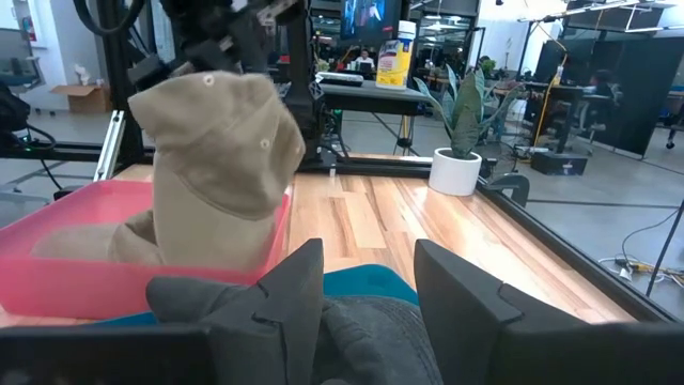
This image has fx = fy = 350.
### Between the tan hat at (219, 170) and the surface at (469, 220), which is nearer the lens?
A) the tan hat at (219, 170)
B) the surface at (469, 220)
A) the tan hat at (219, 170)

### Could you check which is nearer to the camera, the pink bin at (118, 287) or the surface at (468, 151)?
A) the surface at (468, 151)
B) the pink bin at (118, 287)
B) the pink bin at (118, 287)

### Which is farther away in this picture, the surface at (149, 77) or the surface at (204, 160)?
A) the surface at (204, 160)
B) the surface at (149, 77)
B) the surface at (149, 77)

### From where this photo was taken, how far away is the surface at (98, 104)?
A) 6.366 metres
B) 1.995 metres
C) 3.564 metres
C) 3.564 metres

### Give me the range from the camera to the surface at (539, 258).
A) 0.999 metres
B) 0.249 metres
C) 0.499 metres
C) 0.499 metres

